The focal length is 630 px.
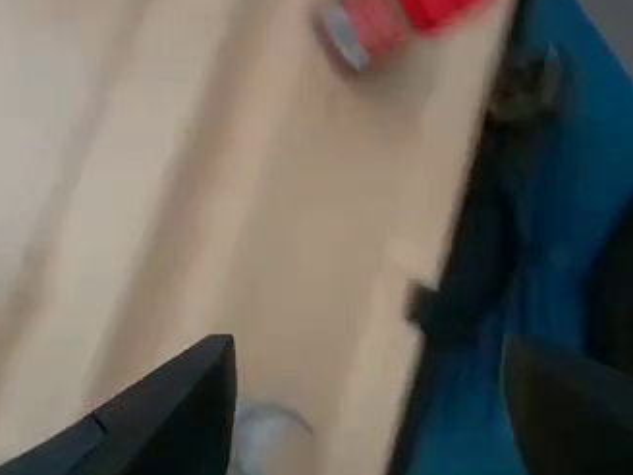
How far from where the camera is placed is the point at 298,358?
1.149 ft

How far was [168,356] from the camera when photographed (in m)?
0.311

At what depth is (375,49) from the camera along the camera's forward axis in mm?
339

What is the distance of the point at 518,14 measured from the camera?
0.456 metres

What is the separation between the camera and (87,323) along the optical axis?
291 millimetres

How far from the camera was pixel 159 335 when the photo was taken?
30.9 cm

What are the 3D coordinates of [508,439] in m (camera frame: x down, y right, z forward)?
(0.228, 0.216, 0.702)

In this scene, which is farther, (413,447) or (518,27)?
(518,27)

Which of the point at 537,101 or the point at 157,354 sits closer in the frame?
the point at 157,354

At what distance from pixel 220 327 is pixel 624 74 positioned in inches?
24.22

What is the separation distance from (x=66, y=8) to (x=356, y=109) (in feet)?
0.550

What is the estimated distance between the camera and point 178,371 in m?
0.087

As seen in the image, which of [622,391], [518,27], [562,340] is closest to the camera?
[622,391]

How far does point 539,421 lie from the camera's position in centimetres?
8.9

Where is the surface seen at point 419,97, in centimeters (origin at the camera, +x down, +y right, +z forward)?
(-8.9, 6.6, 40.5)

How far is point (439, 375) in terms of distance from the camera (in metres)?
0.406

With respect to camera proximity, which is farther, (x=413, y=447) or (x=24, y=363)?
(x=413, y=447)

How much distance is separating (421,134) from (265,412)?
200mm

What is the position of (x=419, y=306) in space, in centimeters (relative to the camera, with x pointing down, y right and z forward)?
(4.3, 6.4, 39.0)

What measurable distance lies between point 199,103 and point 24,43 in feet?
0.283

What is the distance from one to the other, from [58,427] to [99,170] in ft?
0.397

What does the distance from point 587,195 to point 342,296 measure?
476mm

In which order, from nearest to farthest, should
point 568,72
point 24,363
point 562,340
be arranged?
point 24,363 < point 568,72 < point 562,340
